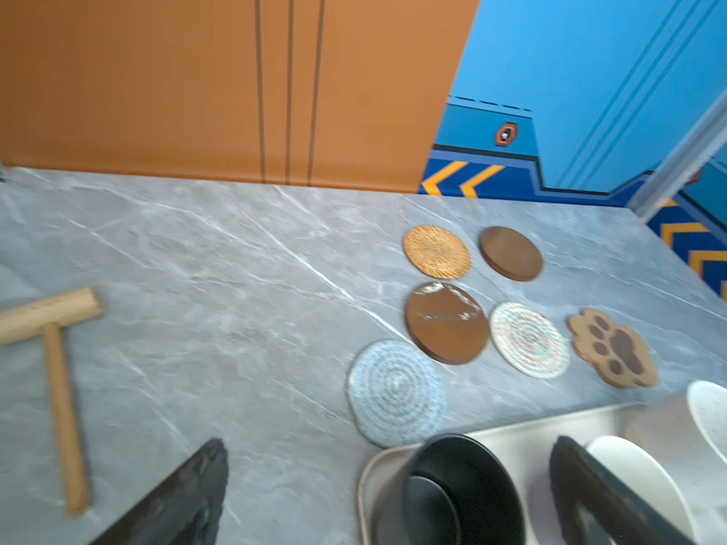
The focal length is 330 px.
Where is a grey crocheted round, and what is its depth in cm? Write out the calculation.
Location: (397, 384)
Opposite edges: (350, 402), (442, 381)
Size in the image = sqrt((442 - 350)^2 + (402 - 381)^2) = 94 px
True size ≈ 10.3 cm
Depth = focal length * true size / size in the image = 330 * 10.3 / 94 = 36.2 cm
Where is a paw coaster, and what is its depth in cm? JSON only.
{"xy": [608, 345], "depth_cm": 45.7}
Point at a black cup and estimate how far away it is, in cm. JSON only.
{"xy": [448, 512], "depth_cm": 28.3}
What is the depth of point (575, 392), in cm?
40.2
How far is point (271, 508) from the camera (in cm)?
26.0
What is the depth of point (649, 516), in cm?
6.4
